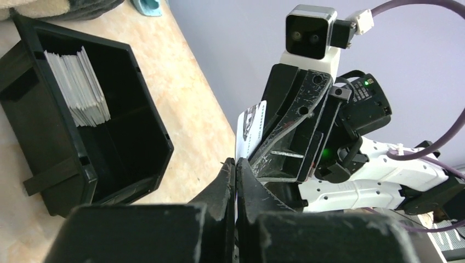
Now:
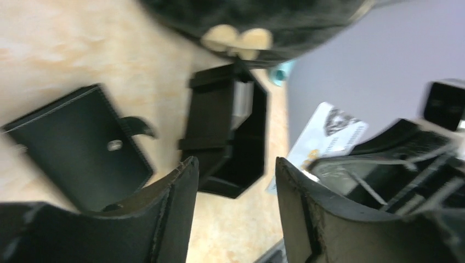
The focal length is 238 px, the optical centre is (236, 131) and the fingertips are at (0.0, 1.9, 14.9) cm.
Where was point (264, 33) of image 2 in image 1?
out of view
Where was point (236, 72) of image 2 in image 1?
[33, 49]
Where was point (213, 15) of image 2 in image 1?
out of view
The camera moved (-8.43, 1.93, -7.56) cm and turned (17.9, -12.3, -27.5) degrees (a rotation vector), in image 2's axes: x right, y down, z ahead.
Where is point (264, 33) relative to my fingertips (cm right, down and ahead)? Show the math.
Same point in image 1: out of view, so can't triangulate
Estimated depth ≈ 29.6 cm
Right of the camera = (x - centre x) × depth / focal length = (264 - 236) × 29.6 / 238 = 3.5 cm
Down from the camera = (y - centre y) × depth / focal length = (33 - 131) × 29.6 / 238 = -12.2 cm
From the fingertips = (right, down, depth) - fingertips = (3.5, -12.2, 29.6) - (0.0, 1.9, 14.9) = (3.5, -14.1, 14.7) cm
Would the fingertips close on that exact spot? no
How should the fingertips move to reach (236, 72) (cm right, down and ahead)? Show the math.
Same point in image 1: (33, 49)
Lens distortion: small
Corrected for the turn = (33, 49) rotated by (-17.9, 12.3, 27.5) degrees = (151, 73)
Shift in x = 151 - 236 = -85 px
Pixels from centre = 151 - 236 = -85 px
Depth = (focal length × move right - pixels from centre × move ahead) / shift = (238 × (-8.43) - (-85) × (-7.56)) / (-85) = (-2006.34 - 642.6) / (-85) = -2648.94 / (-85) = 31.2 cm
Right of the camera = (x - centre x) × depth / focal length = (236 - 236) × 31.2 / 238 = 0.0 cm
Down from the camera = (y - centre y) × depth / focal length = (72 - 131) × 31.2 / 238 = -7.7 cm
From the fingertips = (right, down, depth) - fingertips = (0.0, -7.7, 31.2) - (0.0, 1.9, 14.9) = (0.0, -9.6, 16.3) cm
Would the fingertips close on that exact spot? no
